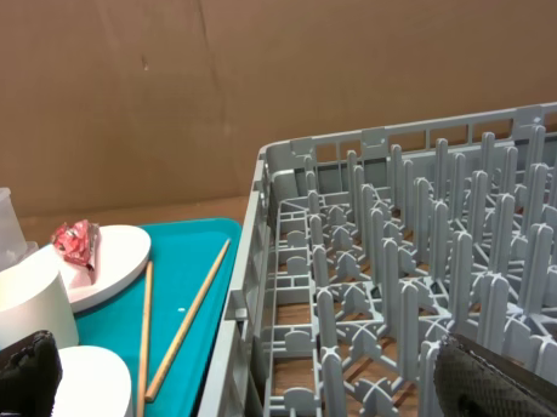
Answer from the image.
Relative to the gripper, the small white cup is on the left.
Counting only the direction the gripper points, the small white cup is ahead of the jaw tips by 179 millimeters.
